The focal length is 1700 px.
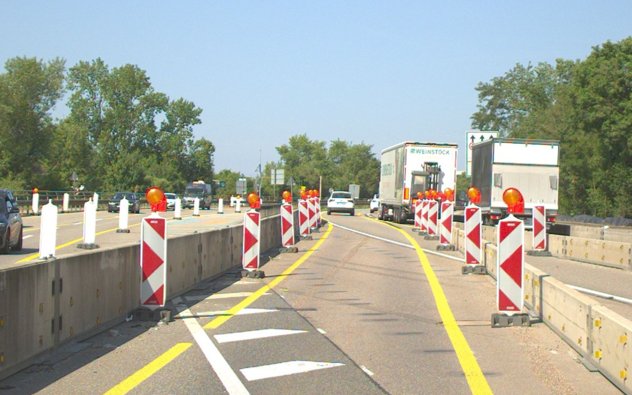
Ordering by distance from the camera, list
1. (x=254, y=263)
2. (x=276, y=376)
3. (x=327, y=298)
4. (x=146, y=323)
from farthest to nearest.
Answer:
(x=254, y=263) > (x=327, y=298) > (x=146, y=323) > (x=276, y=376)

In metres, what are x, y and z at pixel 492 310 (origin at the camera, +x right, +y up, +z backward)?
(2.30, -1.47, -22.20)

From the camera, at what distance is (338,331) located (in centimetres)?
1928

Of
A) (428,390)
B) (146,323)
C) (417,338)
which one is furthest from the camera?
(146,323)

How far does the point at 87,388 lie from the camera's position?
13142 millimetres

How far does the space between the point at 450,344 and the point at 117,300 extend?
353 centimetres

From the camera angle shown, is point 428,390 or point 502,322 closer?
point 428,390

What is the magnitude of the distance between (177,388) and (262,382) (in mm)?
826

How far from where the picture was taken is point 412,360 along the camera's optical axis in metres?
15.9

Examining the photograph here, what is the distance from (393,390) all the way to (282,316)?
306 inches

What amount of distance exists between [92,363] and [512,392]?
3.90m

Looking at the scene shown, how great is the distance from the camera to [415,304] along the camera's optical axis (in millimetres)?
23592

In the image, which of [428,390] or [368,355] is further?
[368,355]

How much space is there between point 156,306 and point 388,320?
299 cm

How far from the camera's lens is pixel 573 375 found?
47.6 feet

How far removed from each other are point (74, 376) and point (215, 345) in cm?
326

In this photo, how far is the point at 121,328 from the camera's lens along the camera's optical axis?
1823cm

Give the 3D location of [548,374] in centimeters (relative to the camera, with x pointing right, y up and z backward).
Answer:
(200, -151, -1460)

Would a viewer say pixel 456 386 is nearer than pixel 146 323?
Yes

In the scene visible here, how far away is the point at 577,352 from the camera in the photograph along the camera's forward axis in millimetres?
16492

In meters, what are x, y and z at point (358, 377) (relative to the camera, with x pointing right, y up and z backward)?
(0.36, -1.52, -14.42)

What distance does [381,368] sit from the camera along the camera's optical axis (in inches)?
601

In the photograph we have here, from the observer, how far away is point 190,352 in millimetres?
16315
